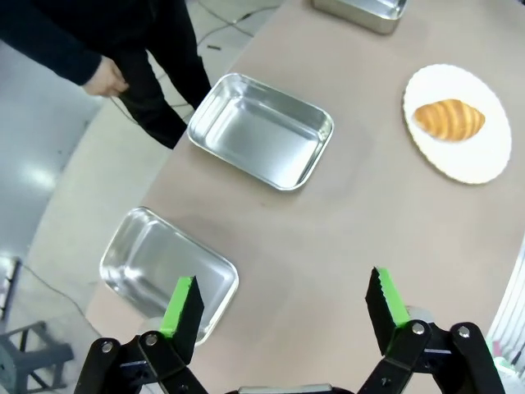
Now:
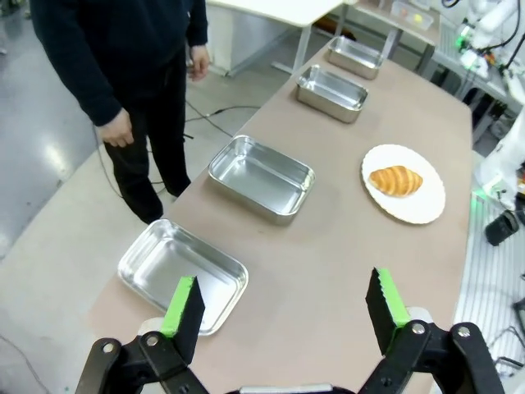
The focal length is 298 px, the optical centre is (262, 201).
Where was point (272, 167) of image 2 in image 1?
[278, 110]
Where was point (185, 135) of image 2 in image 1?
[210, 47]
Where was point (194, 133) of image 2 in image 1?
[221, 43]
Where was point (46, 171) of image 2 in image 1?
[72, 115]
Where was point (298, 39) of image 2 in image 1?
out of view
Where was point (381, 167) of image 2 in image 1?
[429, 100]
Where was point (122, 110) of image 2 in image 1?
[104, 60]
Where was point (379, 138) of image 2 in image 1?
[427, 55]
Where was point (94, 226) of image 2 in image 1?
[127, 161]
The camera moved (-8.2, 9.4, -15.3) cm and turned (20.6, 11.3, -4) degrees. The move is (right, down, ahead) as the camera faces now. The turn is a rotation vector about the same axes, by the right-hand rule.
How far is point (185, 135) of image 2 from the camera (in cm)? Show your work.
In image 1: (210, 47)
Lens distortion: too large to triangulate
Estimated depth ≈ 181.2 cm
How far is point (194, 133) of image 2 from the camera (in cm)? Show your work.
In image 1: (221, 43)
Lens distortion: too large to triangulate
Estimated depth ≈ 182.4 cm
